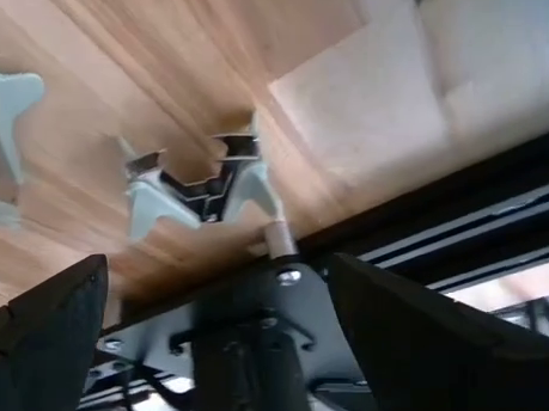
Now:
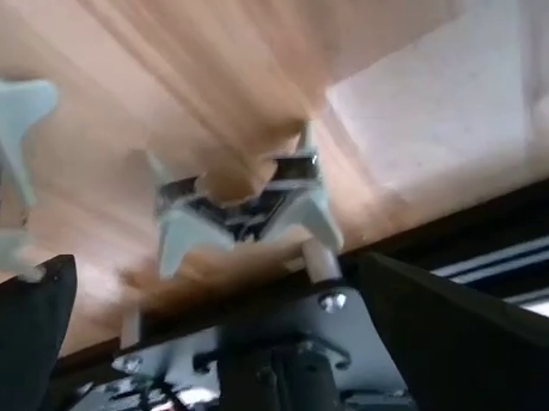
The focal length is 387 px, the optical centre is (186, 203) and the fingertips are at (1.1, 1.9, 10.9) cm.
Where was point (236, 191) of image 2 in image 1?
[198, 175]
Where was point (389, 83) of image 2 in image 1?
[320, 79]
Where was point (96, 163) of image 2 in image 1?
[76, 148]
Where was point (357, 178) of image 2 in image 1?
[304, 163]
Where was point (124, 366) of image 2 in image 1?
[106, 345]
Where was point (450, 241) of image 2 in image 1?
[391, 221]
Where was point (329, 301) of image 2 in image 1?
[285, 276]
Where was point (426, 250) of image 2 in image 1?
[372, 229]
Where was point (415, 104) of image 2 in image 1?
[345, 98]
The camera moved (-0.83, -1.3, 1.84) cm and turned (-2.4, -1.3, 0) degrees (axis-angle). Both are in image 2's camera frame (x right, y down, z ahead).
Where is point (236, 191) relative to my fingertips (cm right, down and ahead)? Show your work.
In image 1: (198, 175)
Lens distortion: small
With the camera's turn undone = (198, 175) rotated by (2.4, 1.3, 0) degrees = (207, 159)
Parallax in y = 159 − 191 = -32 px
Pixels from centre = 159 − 203 = -44 px
Depth = (focal length × move down − pixels from centre × move ahead) ÷ parallax = (387 × (-1.3) − (-44) × 1.84) ÷ (-32) = (-503.1 − (-80.96)) ÷ (-32) = -422.14 ÷ (-32) = 13.2 cm
Right of the camera = (x − centre x) × depth ÷ focal length = (236 − 186) × 13.2 ÷ 387 = 1.7 cm
Down from the camera = (y − centre y) × depth ÷ focal length = (191 − 203) × 13.2 ÷ 387 = -0.4 cm
Offset = (right, down, depth) − fingertips = (1.7, -0.4, 13.2) − (1.1, 1.9, 10.9) = (0.6, -2.3, 2.3) cm
Would the fingertips close on that exact spot? no
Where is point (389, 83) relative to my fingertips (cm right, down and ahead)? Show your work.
In image 1: (320, 79)
Lens distortion: small
With the camera's turn undone = (320, 79) rotated by (2.4, 1.3, 0) degrees = (332, 60)
Parallax in x = 332 − 389 = -57 px
Pixels from centre = 332 − 186 = 146 px
Depth = (focal length × move right − pixels from centre × move ahead) ÷ parallax = (387 × (-0.83) − 146 × 1.84) ÷ (-57) = (-321.21 − 268.64) ÷ (-57) = -589.85 ÷ (-57) = 10.3 cm
Right of the camera = (x − centre x) × depth ÷ focal length = (389 − 186) × 10.3 ÷ 387 = 5.4 cm
Down from the camera = (y − centre y) × depth ÷ focal length = (83 − 203) × 10.3 ÷ 387 = -3.2 cm
Offset = (right, down, depth) − fingertips = (5.4, -3.2, 10.3) − (1.1, 1.9, 10.9) = (4.3, -5.1, -0.6) cm
Would the fingertips close on that exact spot? no
